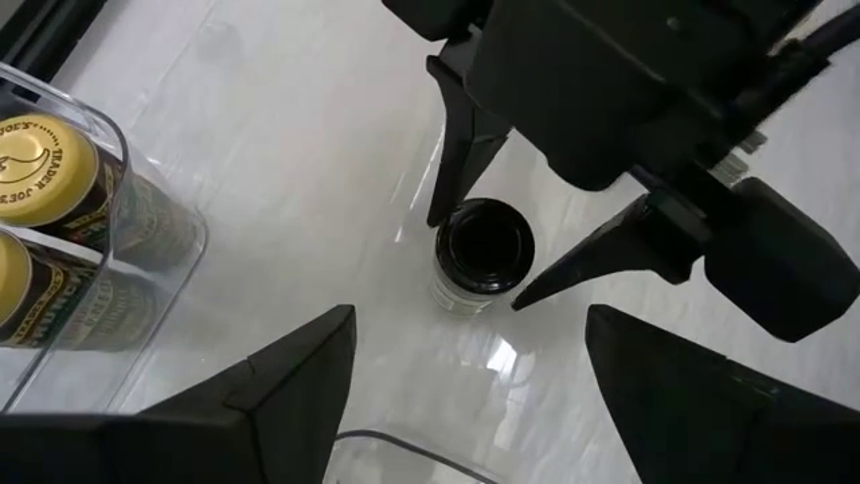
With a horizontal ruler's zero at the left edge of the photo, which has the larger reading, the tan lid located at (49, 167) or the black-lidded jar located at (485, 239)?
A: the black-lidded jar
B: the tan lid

A: the black-lidded jar

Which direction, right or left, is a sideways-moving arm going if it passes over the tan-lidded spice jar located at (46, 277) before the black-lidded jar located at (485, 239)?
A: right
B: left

A: right

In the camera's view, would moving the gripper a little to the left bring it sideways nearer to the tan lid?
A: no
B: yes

B: yes

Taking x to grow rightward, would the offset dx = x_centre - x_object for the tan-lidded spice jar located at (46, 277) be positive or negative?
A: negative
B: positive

B: positive

